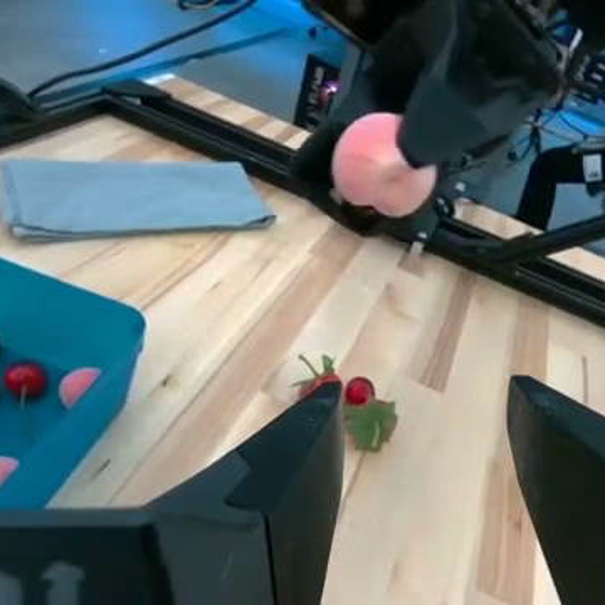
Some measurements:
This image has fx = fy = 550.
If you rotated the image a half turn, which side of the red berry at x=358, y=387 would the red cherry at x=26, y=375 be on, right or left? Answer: right
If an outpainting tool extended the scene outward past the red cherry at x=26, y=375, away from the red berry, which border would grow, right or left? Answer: left
